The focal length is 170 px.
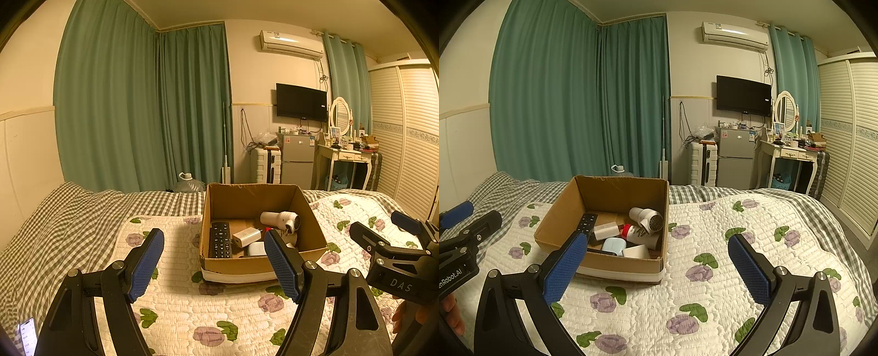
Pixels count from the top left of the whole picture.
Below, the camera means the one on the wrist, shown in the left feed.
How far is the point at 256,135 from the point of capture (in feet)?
6.612

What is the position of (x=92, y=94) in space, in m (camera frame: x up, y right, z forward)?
(0.653, -0.844, 0.831)

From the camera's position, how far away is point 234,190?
14.90 inches

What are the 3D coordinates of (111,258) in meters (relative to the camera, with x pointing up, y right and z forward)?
(-0.161, -0.227, 0.305)

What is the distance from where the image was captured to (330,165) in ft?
5.400

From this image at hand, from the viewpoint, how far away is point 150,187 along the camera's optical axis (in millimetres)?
1796

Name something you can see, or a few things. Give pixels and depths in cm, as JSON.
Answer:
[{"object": "box", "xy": [263, 263], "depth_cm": 23.1}]

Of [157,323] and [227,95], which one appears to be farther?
[227,95]

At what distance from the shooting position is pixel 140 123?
5.023 feet

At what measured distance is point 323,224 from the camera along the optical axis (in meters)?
0.387

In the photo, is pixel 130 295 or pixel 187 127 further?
pixel 187 127

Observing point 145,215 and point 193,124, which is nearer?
point 145,215

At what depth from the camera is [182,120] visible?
2.081 m

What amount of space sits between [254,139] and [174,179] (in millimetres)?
1201

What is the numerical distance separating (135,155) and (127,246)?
135.4cm

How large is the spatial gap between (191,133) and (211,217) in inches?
74.51

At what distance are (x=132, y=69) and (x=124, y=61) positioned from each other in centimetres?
16.3

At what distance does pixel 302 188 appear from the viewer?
1782 millimetres
